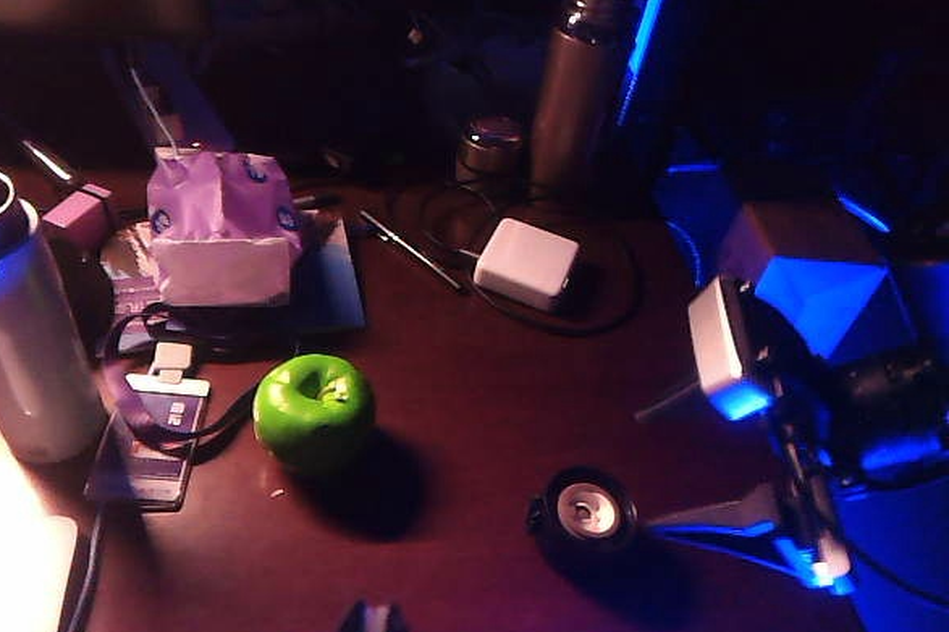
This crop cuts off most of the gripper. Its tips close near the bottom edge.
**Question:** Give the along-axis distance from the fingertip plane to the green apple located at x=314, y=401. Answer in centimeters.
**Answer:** 32.5

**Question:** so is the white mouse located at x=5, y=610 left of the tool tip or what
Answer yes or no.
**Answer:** Yes

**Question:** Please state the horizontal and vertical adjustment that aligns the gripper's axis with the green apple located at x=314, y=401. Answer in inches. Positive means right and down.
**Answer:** -3.1, 7.7

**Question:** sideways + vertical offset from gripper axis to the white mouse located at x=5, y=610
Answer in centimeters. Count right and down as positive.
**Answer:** -24.2, 26.5

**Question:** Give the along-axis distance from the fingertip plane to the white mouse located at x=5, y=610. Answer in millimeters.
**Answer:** 218

